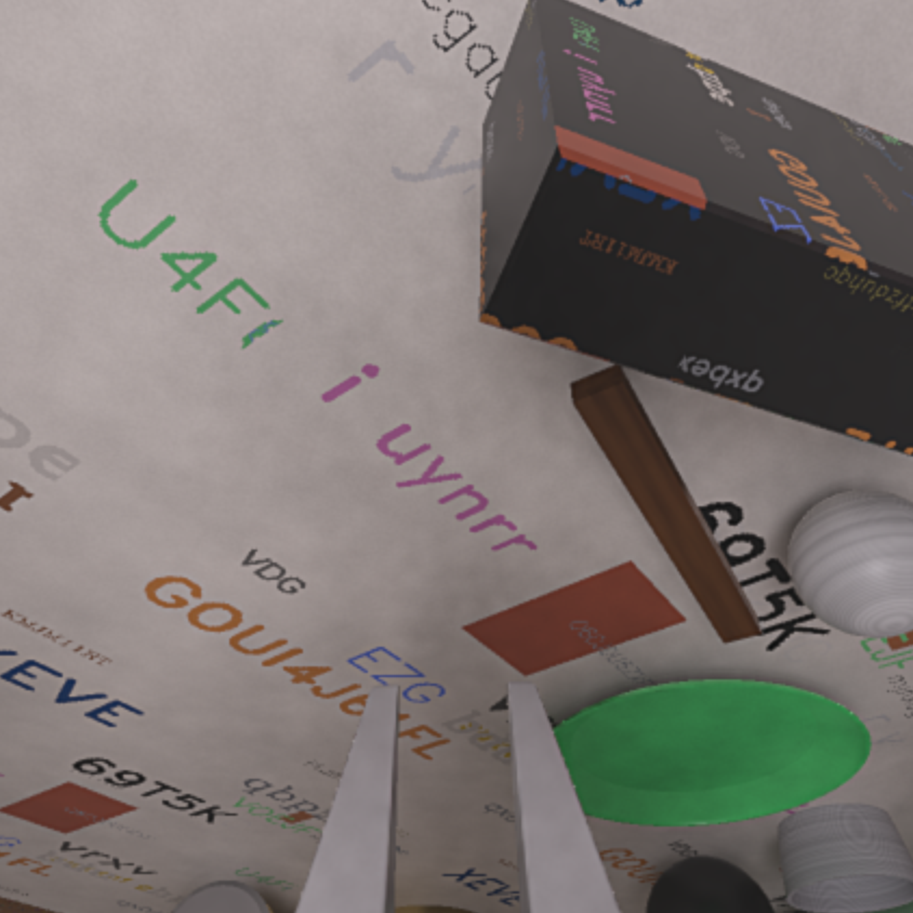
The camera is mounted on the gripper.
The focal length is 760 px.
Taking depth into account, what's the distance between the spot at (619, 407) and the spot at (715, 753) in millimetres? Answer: 207
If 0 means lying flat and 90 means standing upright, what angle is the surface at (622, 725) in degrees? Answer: 0
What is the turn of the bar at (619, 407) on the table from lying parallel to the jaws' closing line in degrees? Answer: 60
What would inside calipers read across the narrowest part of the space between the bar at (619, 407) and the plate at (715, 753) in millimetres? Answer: 19
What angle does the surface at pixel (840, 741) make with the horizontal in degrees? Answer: 27
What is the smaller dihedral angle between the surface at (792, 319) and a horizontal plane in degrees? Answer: 0
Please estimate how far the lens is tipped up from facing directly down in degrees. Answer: 45
